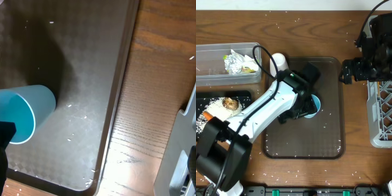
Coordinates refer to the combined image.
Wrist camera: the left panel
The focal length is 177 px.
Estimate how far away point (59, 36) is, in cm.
28.0
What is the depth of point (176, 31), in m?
0.243
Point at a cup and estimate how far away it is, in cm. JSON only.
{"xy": [21, 111], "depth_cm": 28.2}
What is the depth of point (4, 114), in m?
0.260
